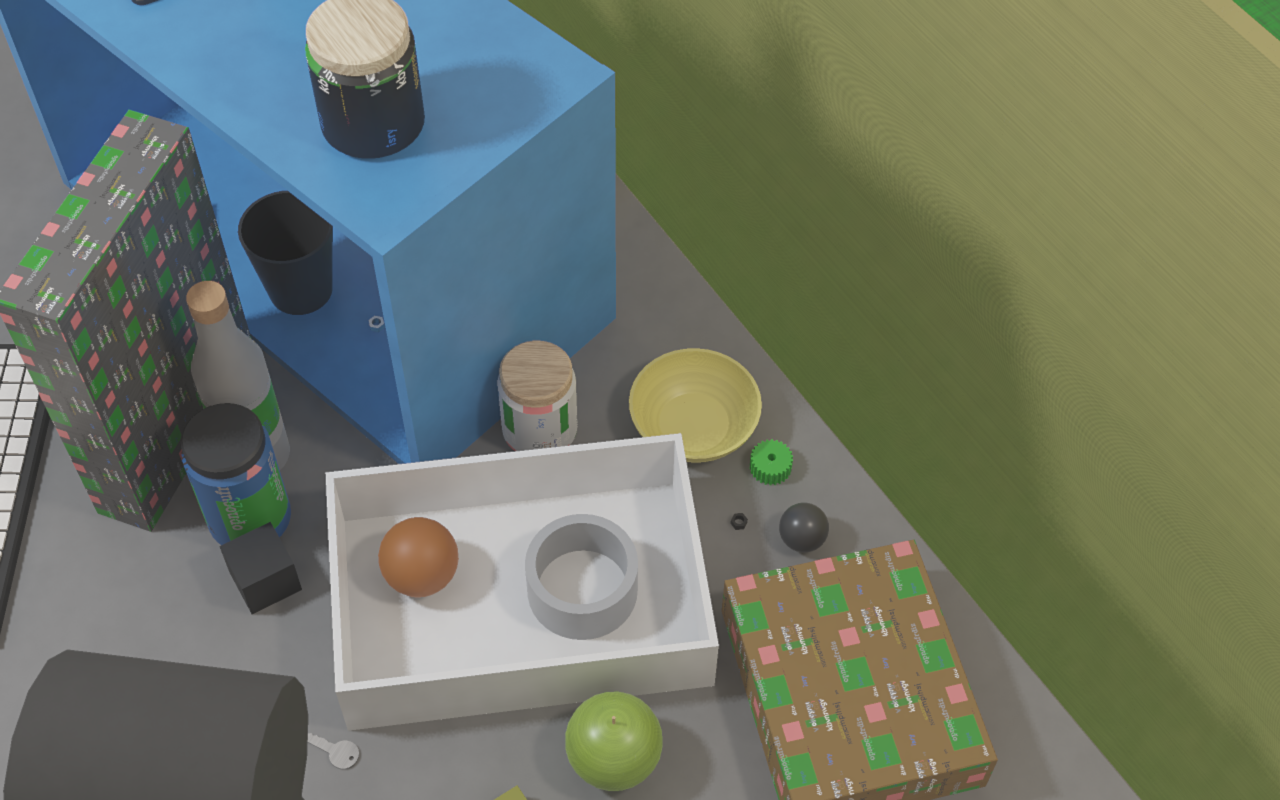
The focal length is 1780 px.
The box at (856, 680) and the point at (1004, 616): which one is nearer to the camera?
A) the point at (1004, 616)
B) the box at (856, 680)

B

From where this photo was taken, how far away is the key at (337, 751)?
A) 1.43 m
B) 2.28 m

A

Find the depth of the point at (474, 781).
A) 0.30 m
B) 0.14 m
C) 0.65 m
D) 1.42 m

D

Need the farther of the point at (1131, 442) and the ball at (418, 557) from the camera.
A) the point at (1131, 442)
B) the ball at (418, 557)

A

